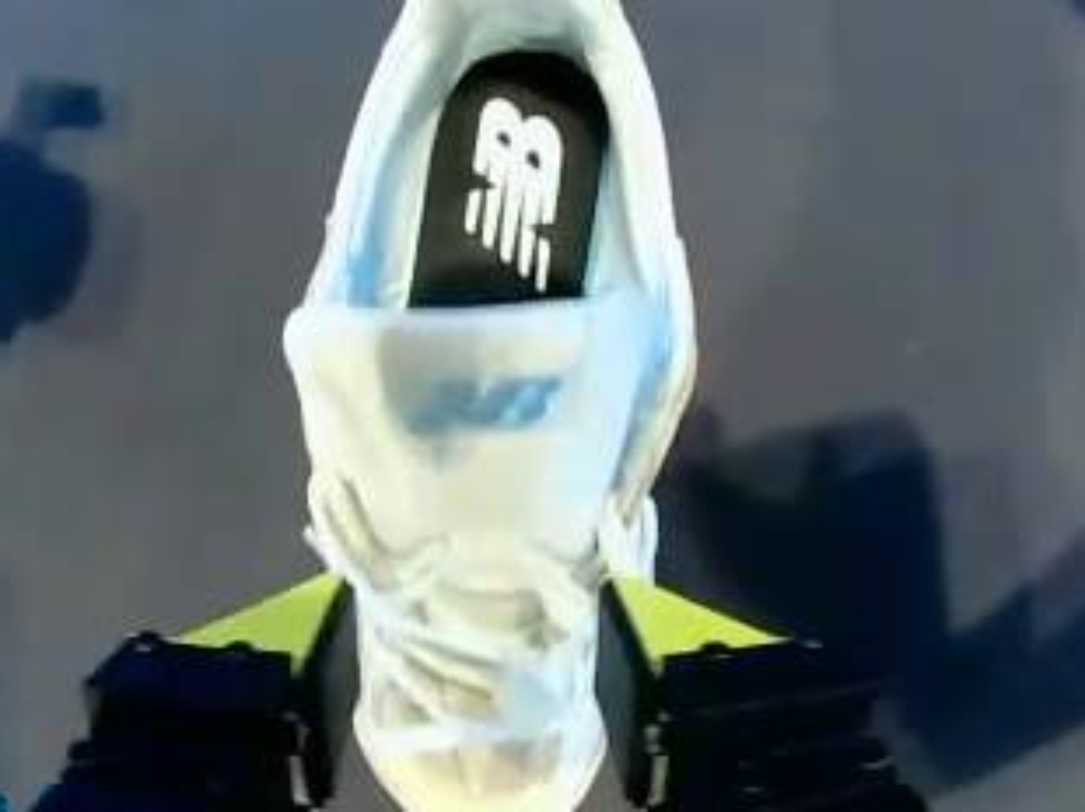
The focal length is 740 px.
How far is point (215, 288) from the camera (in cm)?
28.7
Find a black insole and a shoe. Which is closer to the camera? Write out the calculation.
Black insole: at (512, 173), depth ~ 22.9 cm
Shoe: at (491, 334), depth ~ 16.2 cm
Comparison: 16.2 < 22.9
Closer to the camera: shoe
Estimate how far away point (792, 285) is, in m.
0.26
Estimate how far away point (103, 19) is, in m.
0.32
